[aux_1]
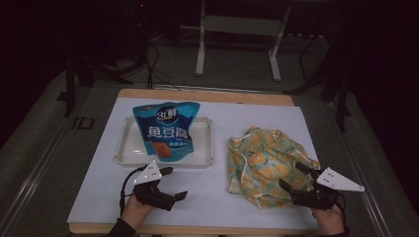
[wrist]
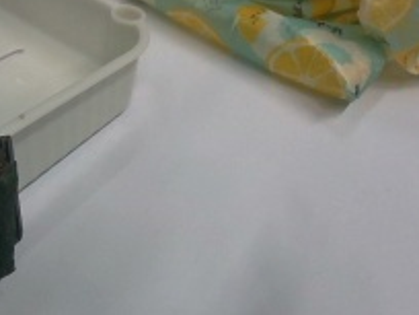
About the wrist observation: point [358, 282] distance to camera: 18.0 cm
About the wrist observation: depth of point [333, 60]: 23.6 cm
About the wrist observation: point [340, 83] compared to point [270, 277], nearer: point [270, 277]
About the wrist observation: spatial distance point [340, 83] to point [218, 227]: 10.9 cm
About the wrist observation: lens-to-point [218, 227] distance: 18.3 cm
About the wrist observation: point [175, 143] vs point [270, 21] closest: point [175, 143]
